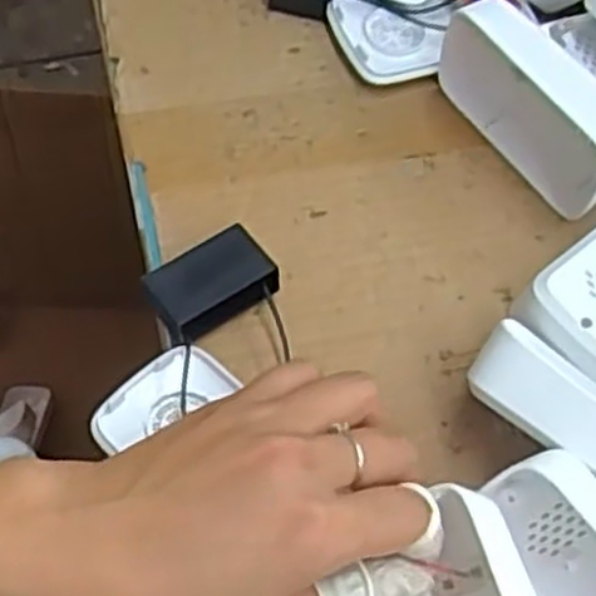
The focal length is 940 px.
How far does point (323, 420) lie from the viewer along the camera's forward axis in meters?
0.30

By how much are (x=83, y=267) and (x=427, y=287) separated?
818 millimetres

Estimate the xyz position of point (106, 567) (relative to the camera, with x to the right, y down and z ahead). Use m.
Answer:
(-0.056, 0.079, 0.269)

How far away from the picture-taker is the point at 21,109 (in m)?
0.91

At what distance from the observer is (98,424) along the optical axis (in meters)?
0.35

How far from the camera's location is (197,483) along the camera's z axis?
27.8 centimetres

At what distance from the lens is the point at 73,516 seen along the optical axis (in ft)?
0.91

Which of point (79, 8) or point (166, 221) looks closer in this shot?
point (166, 221)

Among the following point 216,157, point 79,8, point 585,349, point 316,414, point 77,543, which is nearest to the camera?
point 77,543

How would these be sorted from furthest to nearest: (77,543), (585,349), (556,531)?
(585,349)
(556,531)
(77,543)

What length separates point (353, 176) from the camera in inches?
16.75

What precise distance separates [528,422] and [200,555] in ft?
0.43

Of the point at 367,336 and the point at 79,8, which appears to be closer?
the point at 367,336

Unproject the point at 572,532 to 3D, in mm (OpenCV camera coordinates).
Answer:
(97, 83, 332)

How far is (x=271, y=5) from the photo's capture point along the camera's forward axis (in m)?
0.47

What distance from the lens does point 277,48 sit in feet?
1.50

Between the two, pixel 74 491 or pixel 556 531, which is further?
pixel 556 531

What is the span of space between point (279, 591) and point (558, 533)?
11.7 cm

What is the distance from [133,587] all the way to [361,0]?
1.016 feet

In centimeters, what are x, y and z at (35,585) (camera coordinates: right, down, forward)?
(-7.9, 8.6, 27.3)

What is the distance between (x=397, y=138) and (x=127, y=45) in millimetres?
133

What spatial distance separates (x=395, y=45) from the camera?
461 millimetres
